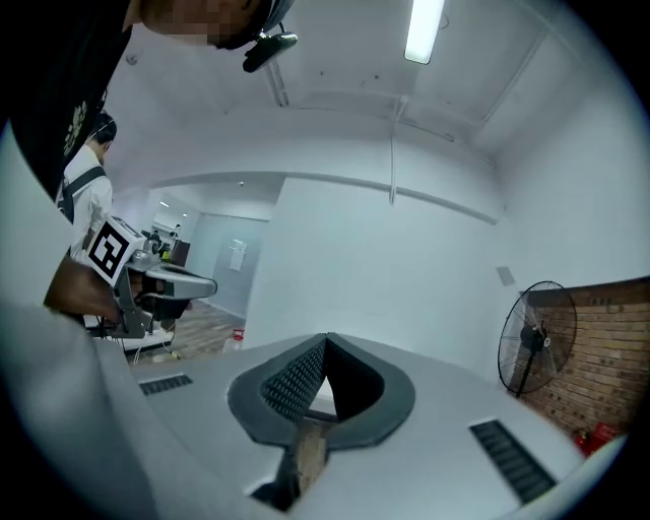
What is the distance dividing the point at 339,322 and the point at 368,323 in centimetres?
22.2

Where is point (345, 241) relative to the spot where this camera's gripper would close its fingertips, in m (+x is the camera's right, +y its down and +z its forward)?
(0.157, -0.190, 1.143)

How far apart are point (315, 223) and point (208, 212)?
4118 millimetres

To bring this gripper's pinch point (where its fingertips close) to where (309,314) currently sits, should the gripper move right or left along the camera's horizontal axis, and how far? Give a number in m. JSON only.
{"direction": "left", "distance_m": 0.138}

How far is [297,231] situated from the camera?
1297 mm

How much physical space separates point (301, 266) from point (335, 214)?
1.750ft

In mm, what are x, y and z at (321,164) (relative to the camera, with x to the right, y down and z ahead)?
(-60, -913, 1353)

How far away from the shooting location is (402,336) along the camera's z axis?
3.520 feet

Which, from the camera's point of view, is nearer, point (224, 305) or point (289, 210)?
point (289, 210)

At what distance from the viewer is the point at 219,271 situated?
333.0cm

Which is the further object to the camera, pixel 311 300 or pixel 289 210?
pixel 289 210

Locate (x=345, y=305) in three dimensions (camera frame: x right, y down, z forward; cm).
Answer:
(14.1, 36.9, 115.7)

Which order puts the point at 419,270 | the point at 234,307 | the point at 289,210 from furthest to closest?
the point at 234,307 → the point at 289,210 → the point at 419,270

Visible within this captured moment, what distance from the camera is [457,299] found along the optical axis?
108.6 cm

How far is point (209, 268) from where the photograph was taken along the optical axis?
336.2 cm

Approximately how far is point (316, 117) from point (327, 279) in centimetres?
195.6

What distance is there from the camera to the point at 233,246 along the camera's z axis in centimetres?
343.0

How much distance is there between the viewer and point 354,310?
3.753 ft

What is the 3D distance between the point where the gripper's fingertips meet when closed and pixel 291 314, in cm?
117.1

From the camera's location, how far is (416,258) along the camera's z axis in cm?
118.0

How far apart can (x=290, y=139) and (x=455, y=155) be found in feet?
6.299

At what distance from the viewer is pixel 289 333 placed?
3.748ft

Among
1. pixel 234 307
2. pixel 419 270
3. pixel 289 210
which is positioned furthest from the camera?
pixel 234 307

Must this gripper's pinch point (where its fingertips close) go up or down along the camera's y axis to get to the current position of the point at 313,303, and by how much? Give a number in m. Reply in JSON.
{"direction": "down", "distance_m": 0.305}

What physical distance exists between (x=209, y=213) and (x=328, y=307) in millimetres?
4509

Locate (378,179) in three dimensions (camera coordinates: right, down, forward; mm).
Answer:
(463, -719, 1274)

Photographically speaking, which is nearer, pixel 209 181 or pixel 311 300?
pixel 311 300
